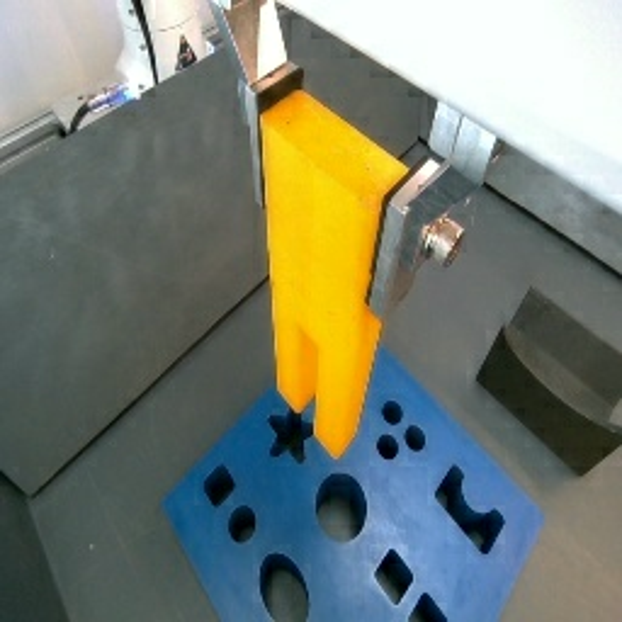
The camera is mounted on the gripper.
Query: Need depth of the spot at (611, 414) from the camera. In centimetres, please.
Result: I'd estimate 39.3 centimetres.
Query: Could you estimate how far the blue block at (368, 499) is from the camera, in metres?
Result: The depth is 0.314 metres.
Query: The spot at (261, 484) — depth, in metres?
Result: Close to 0.321 metres.
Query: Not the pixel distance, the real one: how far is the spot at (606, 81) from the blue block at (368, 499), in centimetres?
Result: About 29.4 centimetres apart.
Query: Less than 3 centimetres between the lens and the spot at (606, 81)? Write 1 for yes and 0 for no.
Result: 0
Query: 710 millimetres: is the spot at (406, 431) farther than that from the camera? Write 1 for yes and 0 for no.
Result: 0
